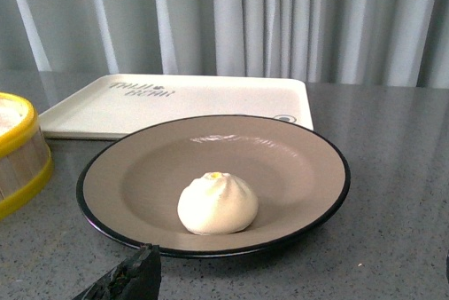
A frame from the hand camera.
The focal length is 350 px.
So if I just push forward from here, do I pass within 4.6 centimeters of the bun?
No.
Distance of the plate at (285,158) from the gripper fingertips?
25.9 centimeters.
would 20 centimeters of forward travel leave the gripper short of the bun
No.
